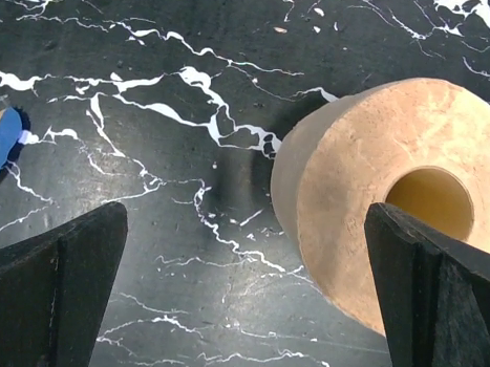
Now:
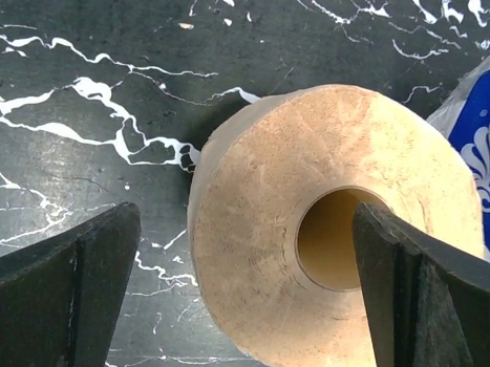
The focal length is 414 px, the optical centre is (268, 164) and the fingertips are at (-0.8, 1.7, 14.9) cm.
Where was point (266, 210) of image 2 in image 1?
[359, 178]
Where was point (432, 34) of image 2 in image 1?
out of view
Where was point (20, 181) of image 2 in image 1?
[126, 151]
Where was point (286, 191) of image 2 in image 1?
[378, 163]
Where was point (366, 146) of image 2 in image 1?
[449, 133]
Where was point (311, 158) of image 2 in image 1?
[401, 138]
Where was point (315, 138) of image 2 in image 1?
[406, 122]
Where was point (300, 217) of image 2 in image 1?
[388, 187]
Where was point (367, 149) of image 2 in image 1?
[450, 135]
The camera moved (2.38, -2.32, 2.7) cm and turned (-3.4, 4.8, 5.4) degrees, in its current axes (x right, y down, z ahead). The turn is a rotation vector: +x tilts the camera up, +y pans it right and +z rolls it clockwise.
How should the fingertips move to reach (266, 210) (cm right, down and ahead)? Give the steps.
Same point in image 1: (359, 178)
Lens distortion: small
Without the rotation = (359, 178) rotated by (3.4, -4.8, -5.4) degrees = (323, 147)
Parallax in y = 147 - 210 = -63 px
Pixels from centre = 147 - 164 = -17 px
Depth = (focal length * move down - pixels from centre * move ahead) / parallax = (414 * (-2.32) - (-17) * 2.7) / (-63) = (-960.48 - (-45.9)) / (-63) = -914.58 / (-63) = 14.5 cm
Right of the camera = (x - centre x) * depth / focal length = (266 - 268) * 14.5 / 414 = -0.1 cm
Down from the camera = (y - centre y) * depth / focal length = (210 - 164) * 14.5 / 414 = 1.6 cm
From the fingertips = (right, down, depth) - fingertips = (-0.1, 1.6, 14.5) - (-0.8, 1.7, 14.9) = (0.7, -0.1, -0.4) cm
Would the fingertips close on that exact spot? yes
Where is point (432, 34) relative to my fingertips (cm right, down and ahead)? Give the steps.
Same point in image 1: out of view, so can't triangulate
Depth by eye ~ 26.6 cm
Right of the camera ~ 10.7 cm
Down from the camera ~ -8.4 cm
From the fingertips = (right, down, depth) - fingertips = (10.7, -8.4, 26.6) - (-0.8, 1.7, 14.9) = (11.5, -10.1, 11.7) cm
Would the fingertips close on that exact spot? no
